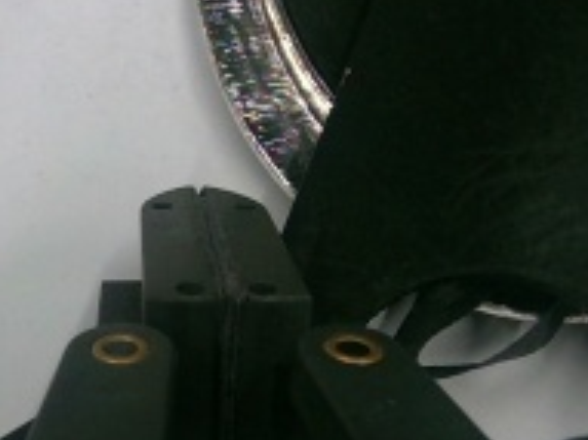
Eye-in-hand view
Operator: depth of the surface at 23,124
Reply in plain English.
Robot: 124 millimeters, roughly.
Operator: What distance is there between the surface at 133,96 and the surface at 192,53? Reply in plain English.
Robot: 15 millimeters
Operator: The surface at 133,96 or the surface at 447,303: which one is farther away from the camera? Reply in plain English.
Robot: the surface at 133,96
Operator: depth of the surface at 192,53 relative to the surface at 457,278, how much more
Reply in plain English.
Robot: Just about 30 millimeters.
Operator: From where this photo was taken, how far away is the surface at 395,220? Reply in plain English.
Robot: Roughly 101 millimeters.
Operator: Work out how far the surface at 484,321 is from the camera's viewpoint. Reply in plain English.
Robot: Close to 113 millimeters.
Operator: Judging from the image, how far is the surface at 457,278 from the surface at 484,321? Reply in plain English.
Robot: Roughly 13 millimeters.
